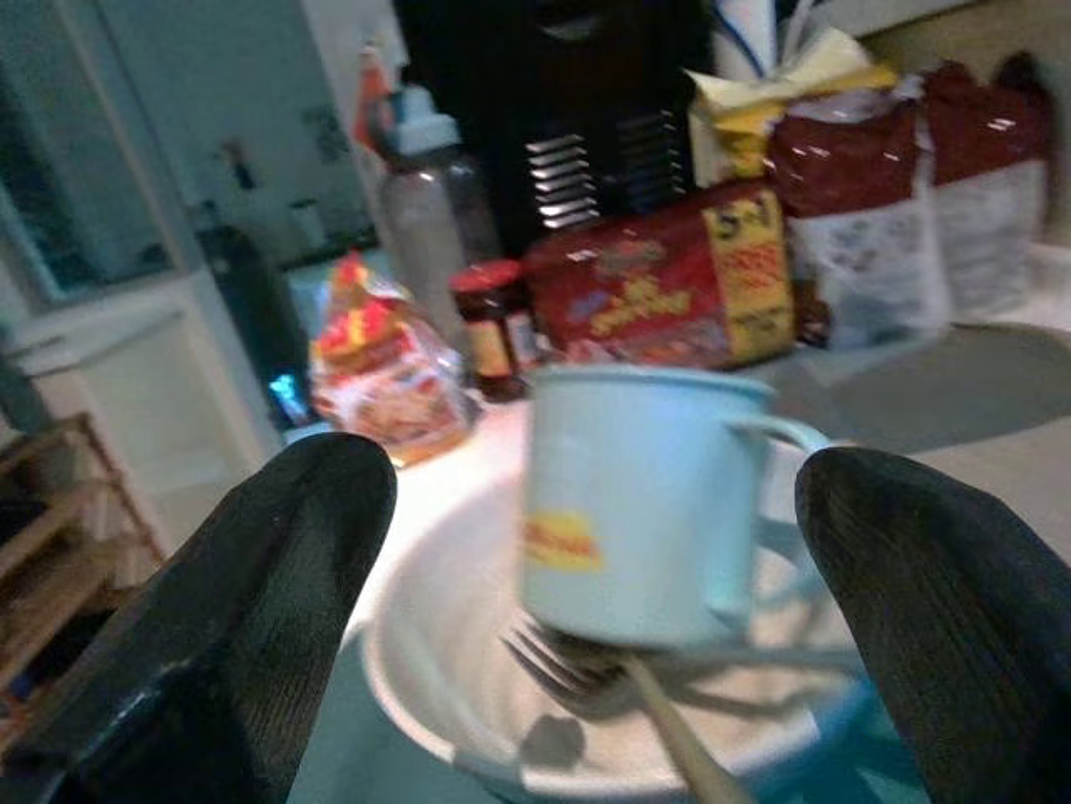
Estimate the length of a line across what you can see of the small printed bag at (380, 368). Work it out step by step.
Real size ≈ 12.8 cm
Edges: (324, 325), (467, 435)
Size in the image = √((467 − 324)² + (435 − 325)²) = 180 px
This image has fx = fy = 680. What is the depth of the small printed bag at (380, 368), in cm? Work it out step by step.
Depth = focal length × real size ÷ size in the image = 680 × 12.8 ÷ 180 = 48.4 cm
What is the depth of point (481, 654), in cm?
24.1
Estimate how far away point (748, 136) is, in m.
0.534
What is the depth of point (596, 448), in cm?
20.0
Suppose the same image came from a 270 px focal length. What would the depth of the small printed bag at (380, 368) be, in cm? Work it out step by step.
Depth = focal length × real size ÷ size in the image = 270 × 12.8 ÷ 180 = 19.2 cm
